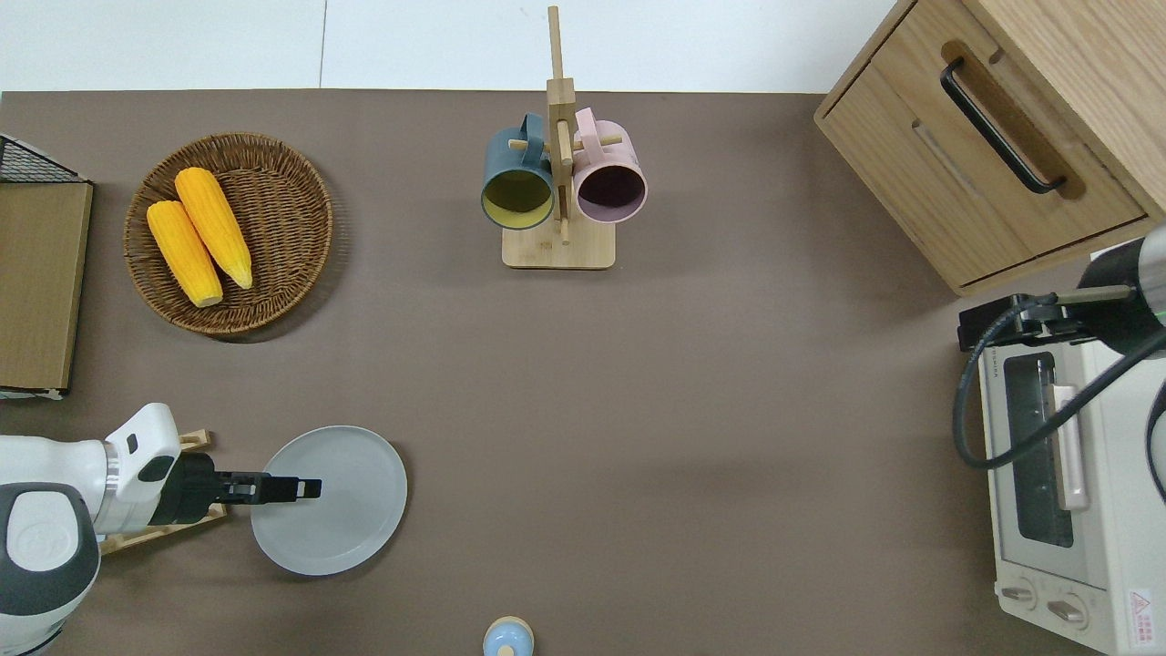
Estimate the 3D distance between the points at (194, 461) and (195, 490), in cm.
3.2
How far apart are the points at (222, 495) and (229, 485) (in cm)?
1.1
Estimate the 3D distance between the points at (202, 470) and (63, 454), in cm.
11.8
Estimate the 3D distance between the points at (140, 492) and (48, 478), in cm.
7.0
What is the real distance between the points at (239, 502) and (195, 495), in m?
0.056
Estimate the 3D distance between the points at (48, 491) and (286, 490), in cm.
22.0
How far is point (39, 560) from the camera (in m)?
0.481
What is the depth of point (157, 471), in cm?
58.7
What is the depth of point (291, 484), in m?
0.705
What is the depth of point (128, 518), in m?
0.588
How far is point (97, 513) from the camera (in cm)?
56.5
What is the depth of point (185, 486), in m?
0.630
